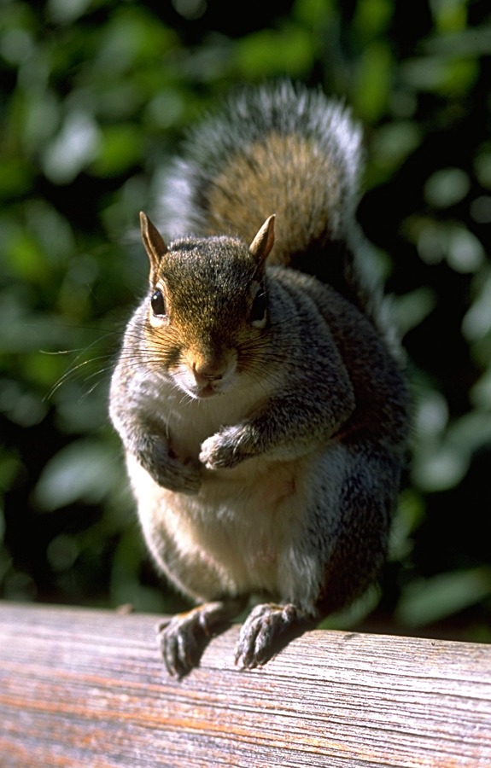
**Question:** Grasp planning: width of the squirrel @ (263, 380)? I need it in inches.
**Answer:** Approximately 4.2 inches.

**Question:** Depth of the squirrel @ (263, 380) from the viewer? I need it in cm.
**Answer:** 56.0 centimeters, roughly.

